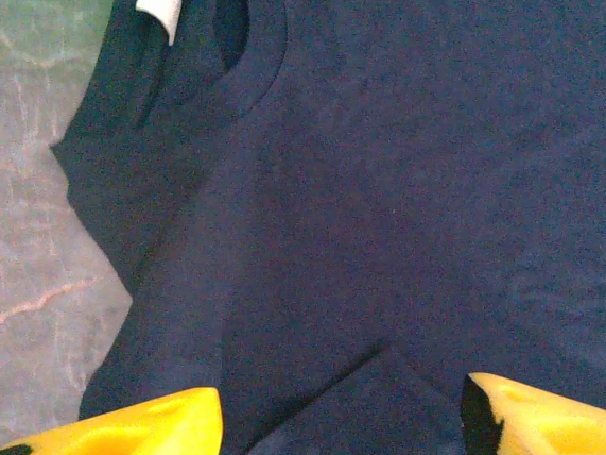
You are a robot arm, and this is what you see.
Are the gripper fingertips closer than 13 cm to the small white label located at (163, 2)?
No
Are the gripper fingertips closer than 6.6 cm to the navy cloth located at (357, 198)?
No
